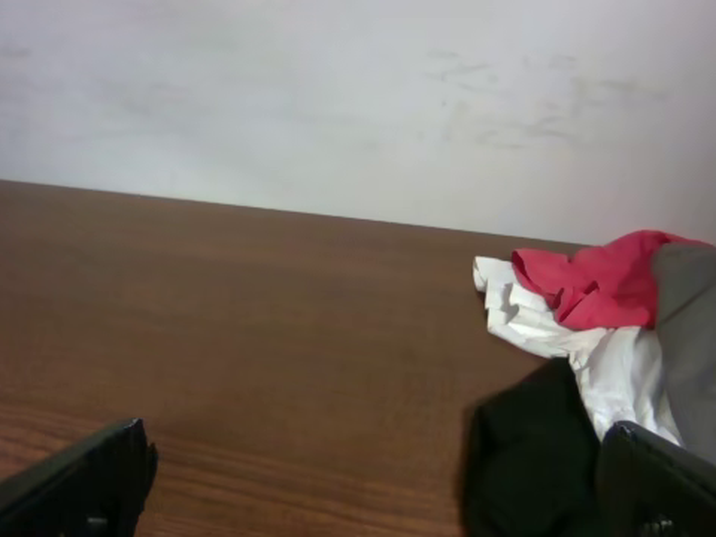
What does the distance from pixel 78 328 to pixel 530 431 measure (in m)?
0.361

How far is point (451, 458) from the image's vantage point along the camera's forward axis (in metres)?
0.305

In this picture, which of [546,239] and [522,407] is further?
[546,239]

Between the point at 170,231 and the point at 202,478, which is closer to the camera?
the point at 202,478

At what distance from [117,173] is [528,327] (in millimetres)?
569

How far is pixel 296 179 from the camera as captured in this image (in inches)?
24.77

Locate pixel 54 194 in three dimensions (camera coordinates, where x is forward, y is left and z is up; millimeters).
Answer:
(665, 410, 100)

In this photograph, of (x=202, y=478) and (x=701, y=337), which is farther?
(x=701, y=337)

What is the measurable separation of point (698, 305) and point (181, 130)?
593 millimetres

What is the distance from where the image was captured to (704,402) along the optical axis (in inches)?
11.92

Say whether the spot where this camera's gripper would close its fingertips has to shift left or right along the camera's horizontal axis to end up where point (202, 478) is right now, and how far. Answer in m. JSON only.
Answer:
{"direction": "left", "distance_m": 0.094}

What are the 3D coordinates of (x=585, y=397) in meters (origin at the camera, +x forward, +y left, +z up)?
(0.327, -0.157, -0.089)

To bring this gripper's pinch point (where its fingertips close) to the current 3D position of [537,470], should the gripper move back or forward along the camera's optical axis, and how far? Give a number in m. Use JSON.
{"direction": "forward", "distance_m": 0.175}

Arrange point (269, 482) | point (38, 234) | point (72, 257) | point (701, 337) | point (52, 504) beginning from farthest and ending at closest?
point (38, 234), point (72, 257), point (701, 337), point (269, 482), point (52, 504)

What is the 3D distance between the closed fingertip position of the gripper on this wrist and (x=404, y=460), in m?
0.227

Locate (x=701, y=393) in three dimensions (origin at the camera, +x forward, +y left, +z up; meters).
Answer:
(0.309, -0.227, -0.082)

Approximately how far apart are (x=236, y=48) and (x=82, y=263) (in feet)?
0.963

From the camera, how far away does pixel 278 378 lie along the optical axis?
364 millimetres

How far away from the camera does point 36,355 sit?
37.6 cm

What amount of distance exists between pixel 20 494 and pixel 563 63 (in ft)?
1.898

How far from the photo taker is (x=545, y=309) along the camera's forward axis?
44.4cm

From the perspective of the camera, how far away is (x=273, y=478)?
0.288m

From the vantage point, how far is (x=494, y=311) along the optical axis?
0.444m

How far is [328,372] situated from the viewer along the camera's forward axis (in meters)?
0.373

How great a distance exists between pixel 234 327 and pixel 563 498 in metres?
0.280

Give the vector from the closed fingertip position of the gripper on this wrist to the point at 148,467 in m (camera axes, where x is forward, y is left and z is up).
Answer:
(0.002, 0.045, -0.005)

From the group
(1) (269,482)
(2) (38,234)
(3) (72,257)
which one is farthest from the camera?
(2) (38,234)
